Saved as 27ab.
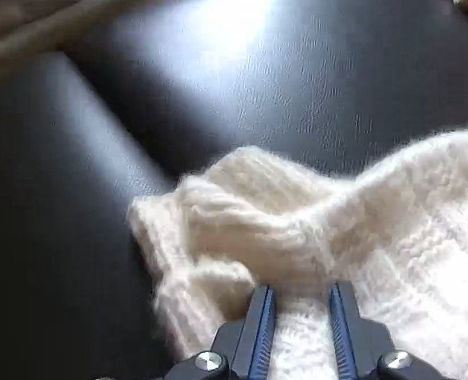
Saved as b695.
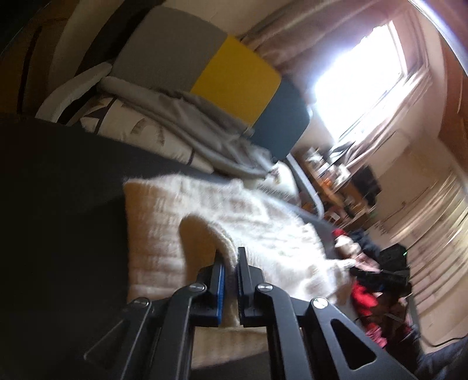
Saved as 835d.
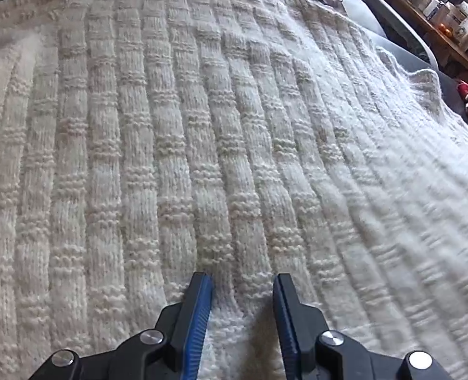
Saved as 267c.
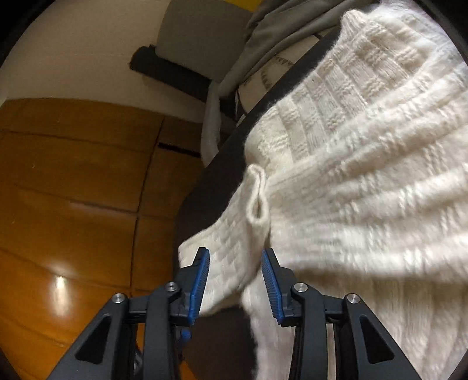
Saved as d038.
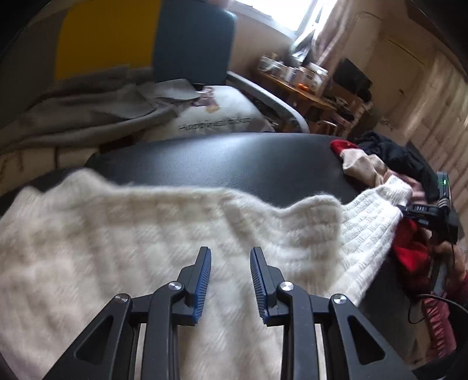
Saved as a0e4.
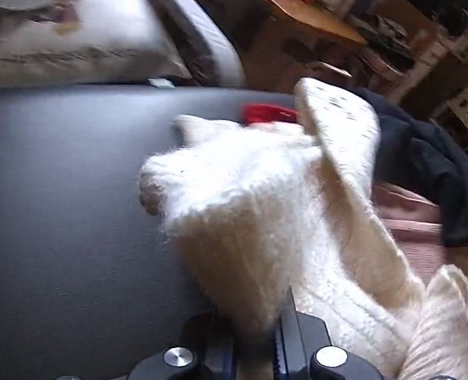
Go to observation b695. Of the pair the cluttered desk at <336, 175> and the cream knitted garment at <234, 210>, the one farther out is the cluttered desk.
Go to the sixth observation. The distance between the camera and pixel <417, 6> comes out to 192.9 cm.
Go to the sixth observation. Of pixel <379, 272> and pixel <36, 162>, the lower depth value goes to pixel <379, 272>.
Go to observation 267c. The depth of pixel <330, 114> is 11.3 cm.
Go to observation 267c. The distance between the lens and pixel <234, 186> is 26.6 cm.
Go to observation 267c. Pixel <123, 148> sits 93.9 cm from the camera.
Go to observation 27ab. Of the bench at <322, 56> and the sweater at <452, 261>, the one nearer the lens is the sweater.
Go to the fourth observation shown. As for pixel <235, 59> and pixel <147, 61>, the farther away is pixel <147, 61>.
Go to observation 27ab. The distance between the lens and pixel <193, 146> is 19.4 cm.
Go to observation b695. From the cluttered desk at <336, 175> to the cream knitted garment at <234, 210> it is 160.9 cm.
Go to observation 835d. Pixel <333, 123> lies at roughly 19.1 cm from the camera.
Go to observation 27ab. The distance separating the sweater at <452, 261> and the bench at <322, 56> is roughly 19.6 cm.
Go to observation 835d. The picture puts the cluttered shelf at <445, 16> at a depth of 100.0 cm.
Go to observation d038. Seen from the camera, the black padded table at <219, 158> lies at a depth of 24.8 cm.
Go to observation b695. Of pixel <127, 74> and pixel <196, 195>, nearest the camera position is pixel <196, 195>.
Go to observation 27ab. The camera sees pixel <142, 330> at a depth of 13.7 cm.
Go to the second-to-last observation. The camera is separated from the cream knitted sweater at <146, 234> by 12.7 cm.
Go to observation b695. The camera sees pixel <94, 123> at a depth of 36.9 cm.
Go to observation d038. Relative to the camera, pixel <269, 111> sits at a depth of 67.2 cm.
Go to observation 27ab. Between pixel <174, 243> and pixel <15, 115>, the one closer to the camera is pixel <174, 243>.
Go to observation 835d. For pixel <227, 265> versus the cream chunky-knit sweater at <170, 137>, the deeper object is the cream chunky-knit sweater at <170, 137>.
